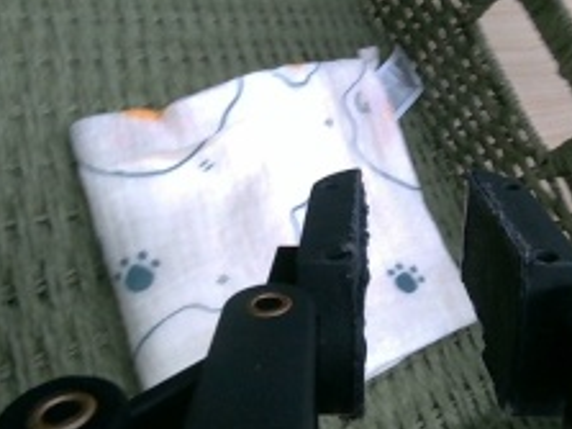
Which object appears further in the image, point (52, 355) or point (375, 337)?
point (375, 337)

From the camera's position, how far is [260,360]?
0.210 ft

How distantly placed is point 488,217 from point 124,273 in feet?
0.562

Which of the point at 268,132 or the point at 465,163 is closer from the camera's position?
the point at 268,132

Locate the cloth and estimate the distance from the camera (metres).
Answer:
(209, 196), 0.247 metres

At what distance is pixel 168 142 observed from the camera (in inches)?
9.86

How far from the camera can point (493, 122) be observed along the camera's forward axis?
280mm

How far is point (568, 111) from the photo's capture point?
403 mm

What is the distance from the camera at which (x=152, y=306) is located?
8.85 inches

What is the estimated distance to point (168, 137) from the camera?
0.825 feet

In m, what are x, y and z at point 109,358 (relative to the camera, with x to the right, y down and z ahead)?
(-0.065, 0.054, 0.225)

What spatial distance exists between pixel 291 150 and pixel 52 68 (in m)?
0.112

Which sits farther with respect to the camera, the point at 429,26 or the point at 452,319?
the point at 429,26

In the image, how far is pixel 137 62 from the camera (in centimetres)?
27.8

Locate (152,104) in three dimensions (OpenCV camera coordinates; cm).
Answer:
(-6.2, -5.2, 27.2)

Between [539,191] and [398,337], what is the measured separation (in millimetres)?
100

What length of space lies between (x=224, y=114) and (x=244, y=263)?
0.069m

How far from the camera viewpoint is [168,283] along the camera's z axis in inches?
9.03
